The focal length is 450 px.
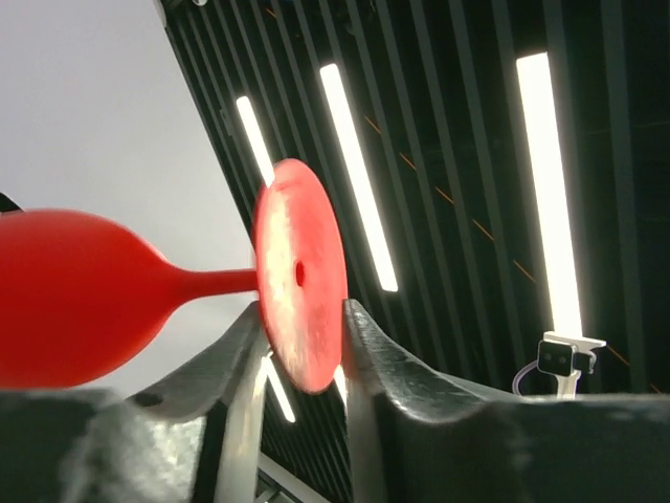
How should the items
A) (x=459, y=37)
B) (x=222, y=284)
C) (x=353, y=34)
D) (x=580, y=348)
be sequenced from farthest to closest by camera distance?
(x=353, y=34)
(x=459, y=37)
(x=580, y=348)
(x=222, y=284)

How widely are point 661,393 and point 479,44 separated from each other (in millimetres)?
1427

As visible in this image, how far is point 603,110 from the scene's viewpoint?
1.444 metres

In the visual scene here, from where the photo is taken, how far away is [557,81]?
1.447m

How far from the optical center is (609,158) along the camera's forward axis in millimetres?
1496

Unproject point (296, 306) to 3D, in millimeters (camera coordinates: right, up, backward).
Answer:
(-11, -15, -127)

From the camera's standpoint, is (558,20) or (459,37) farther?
(459,37)

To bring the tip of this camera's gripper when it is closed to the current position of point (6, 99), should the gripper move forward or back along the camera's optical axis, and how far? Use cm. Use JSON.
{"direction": "forward", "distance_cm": 51.8}

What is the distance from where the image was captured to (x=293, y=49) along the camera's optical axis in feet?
7.190

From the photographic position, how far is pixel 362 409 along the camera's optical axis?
0.274 ft

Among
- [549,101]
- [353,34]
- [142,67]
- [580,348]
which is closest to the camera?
[580,348]

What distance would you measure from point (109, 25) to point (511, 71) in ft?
4.120

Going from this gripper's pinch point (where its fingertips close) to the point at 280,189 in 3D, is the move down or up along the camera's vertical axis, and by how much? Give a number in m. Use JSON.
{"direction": "up", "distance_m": 0.037}

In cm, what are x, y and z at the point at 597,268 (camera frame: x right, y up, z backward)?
(95.5, -6.3, -168.9)

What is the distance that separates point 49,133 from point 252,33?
1.896 metres

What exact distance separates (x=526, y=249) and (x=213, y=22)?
2086 millimetres

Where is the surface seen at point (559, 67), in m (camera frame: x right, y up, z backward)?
(0.694, 0.570, -1.428)

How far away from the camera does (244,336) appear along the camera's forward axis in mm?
107

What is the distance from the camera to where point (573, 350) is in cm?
58.4

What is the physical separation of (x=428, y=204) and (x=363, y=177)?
370 millimetres

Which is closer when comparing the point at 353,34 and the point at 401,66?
the point at 401,66

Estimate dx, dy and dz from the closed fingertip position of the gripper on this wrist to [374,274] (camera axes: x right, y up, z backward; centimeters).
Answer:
(22.0, -10.4, -234.7)

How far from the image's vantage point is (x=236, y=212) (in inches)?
37.57

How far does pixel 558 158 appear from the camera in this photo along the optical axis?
153.9 cm

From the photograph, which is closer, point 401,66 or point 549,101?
point 549,101

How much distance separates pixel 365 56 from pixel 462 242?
874 millimetres

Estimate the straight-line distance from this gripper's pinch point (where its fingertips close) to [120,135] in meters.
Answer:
0.771
